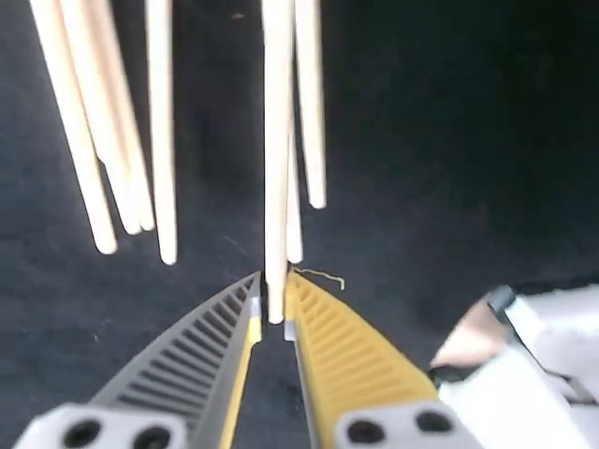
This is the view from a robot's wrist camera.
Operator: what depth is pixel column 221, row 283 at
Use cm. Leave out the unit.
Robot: 15.8
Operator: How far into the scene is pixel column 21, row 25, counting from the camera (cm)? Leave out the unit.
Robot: 10.9
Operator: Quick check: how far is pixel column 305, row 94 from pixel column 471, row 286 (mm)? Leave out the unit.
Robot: 104
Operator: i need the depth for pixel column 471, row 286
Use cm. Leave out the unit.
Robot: 17.0
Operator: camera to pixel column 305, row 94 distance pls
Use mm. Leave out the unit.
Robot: 123
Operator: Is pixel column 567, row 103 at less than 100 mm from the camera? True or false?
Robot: false
